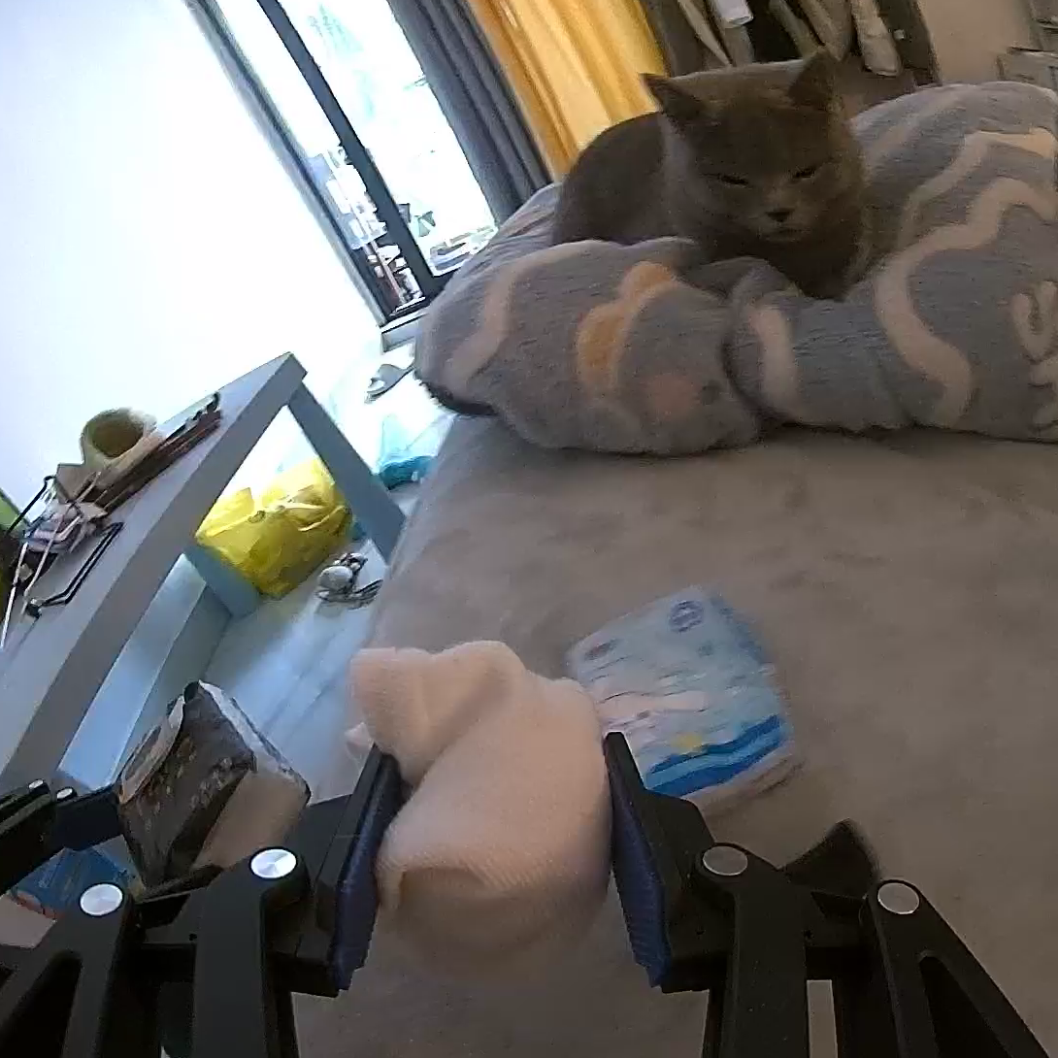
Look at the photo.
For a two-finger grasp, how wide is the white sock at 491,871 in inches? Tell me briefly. 1.4 inches
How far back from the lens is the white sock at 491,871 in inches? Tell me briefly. Somewhere near 3.2 inches.
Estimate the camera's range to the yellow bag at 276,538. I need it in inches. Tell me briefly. Somewhere near 46.7 inches.
